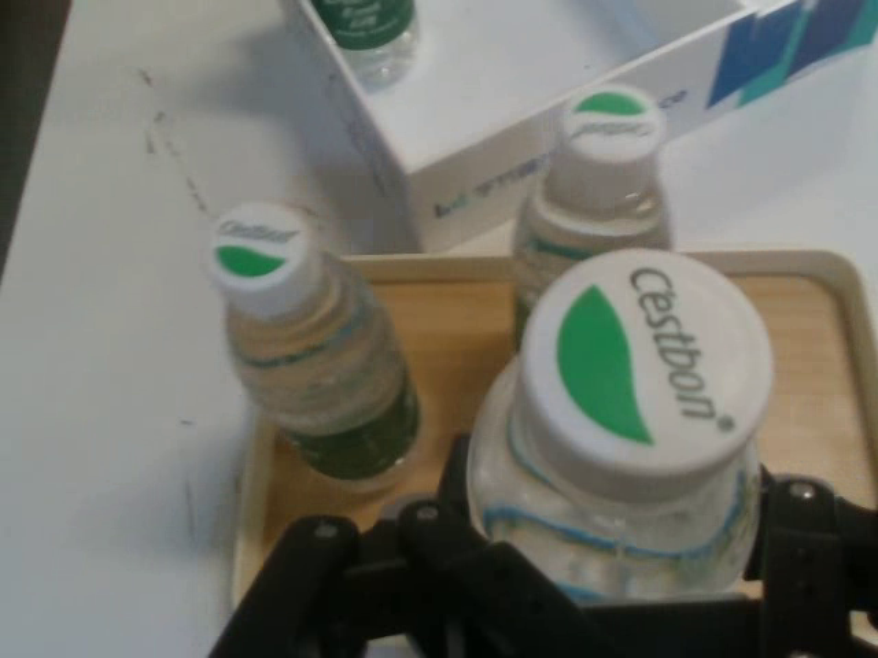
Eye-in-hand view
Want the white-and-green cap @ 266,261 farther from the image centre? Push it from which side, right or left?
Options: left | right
right
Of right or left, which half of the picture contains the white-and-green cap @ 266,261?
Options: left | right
left
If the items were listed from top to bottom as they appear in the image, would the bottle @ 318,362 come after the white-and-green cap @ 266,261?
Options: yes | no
yes
